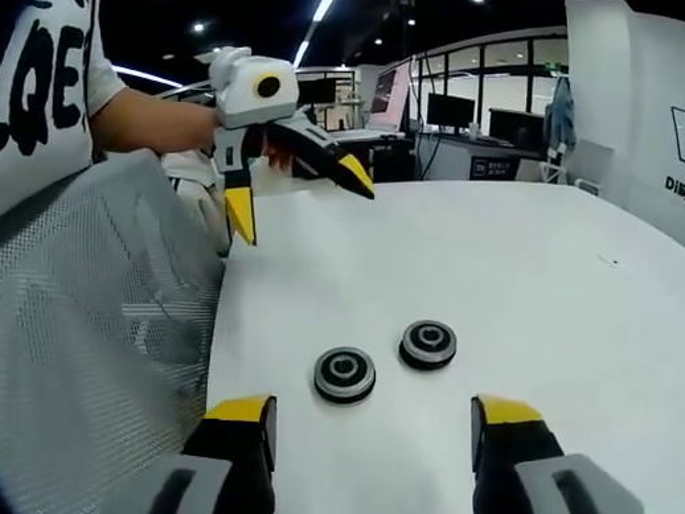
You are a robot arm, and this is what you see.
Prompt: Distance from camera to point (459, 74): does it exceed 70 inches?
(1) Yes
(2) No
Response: (1) Yes

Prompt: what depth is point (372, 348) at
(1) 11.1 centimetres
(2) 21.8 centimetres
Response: (2) 21.8 centimetres

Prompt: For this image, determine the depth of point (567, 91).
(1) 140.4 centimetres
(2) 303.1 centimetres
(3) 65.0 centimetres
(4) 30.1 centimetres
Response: (1) 140.4 centimetres

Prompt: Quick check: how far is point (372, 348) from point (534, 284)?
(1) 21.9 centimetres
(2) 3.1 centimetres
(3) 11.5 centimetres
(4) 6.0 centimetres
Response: (1) 21.9 centimetres

